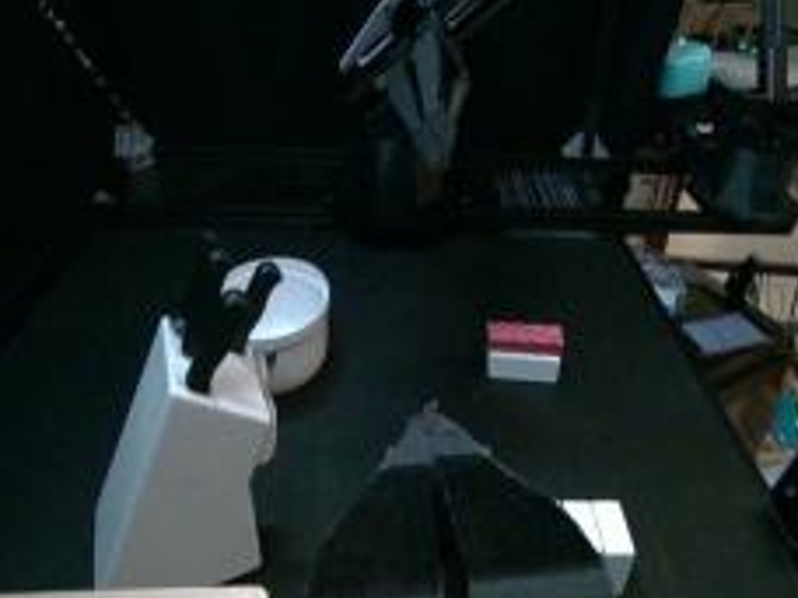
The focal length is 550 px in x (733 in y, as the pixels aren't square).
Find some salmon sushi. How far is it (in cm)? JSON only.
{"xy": [526, 347], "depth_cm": 52.6}
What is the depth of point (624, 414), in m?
0.513
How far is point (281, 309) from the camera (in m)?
0.518
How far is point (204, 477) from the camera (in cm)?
33.0
